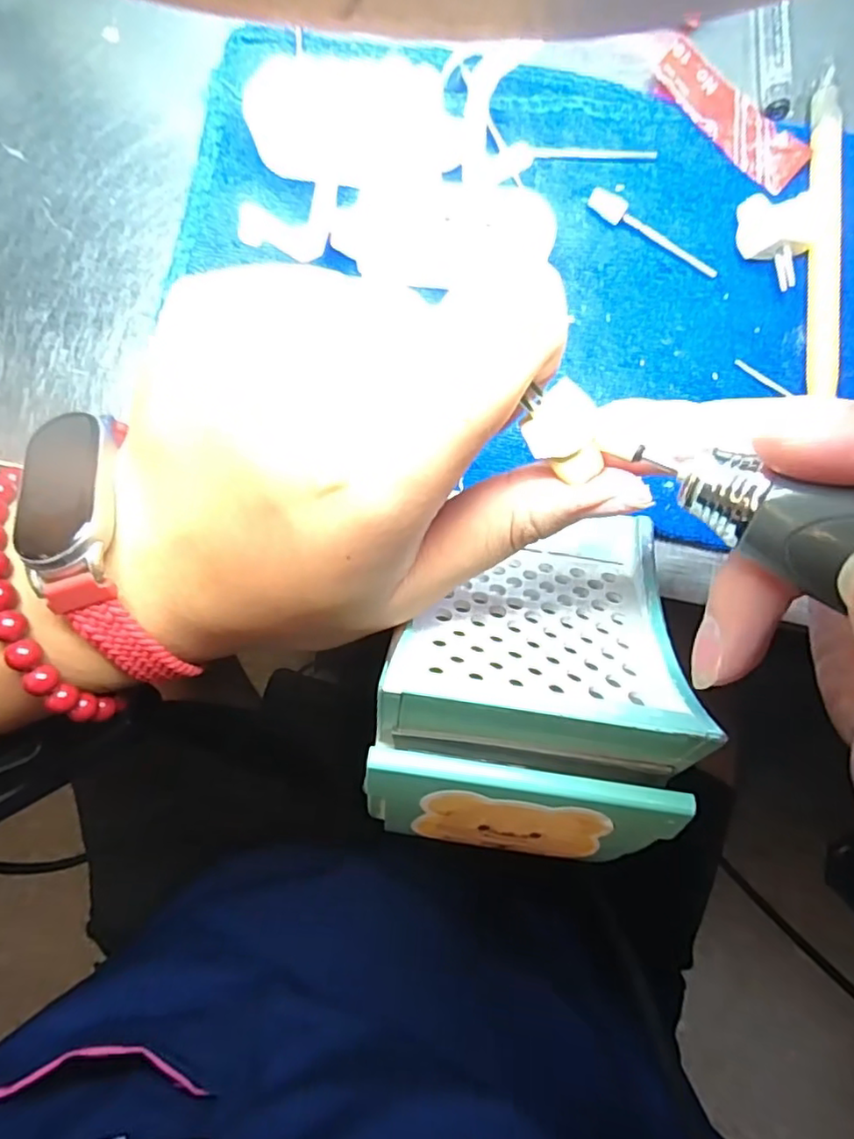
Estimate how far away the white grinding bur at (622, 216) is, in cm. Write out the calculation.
Edge pixels: (589, 194), (717, 274)
True size ~ 5.0 cm
Apparent size = sqrt((717 - 589)**2 + (274 - 194)**2) = 151 px
Focal length ~ 600 px
Depth = focal length * true size / apparent size = 600 * 5.0 / 151 = 19.9 cm
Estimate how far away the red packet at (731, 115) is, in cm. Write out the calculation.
Edge pixels: (660, 58), (796, 177)
True size ~ 6.1 cm
Apparent size = sqrt((796 - 660)**2 + (177 - 58)**2) = 181 px
Depth = focal length * true size / apparent size = 600 * 6.1 / 181 = 20.2 cm
